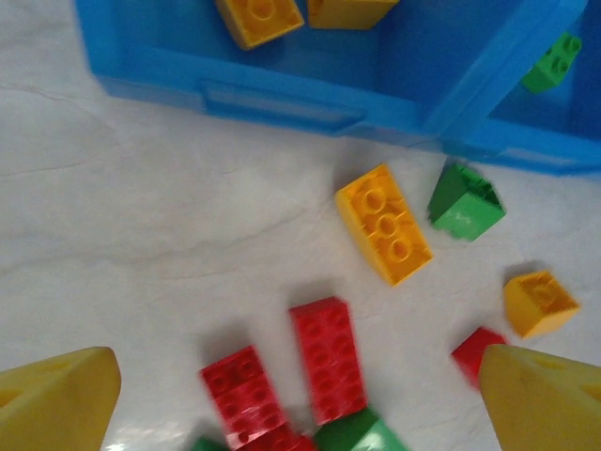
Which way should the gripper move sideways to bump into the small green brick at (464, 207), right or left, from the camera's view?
right
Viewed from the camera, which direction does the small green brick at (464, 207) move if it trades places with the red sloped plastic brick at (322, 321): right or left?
left
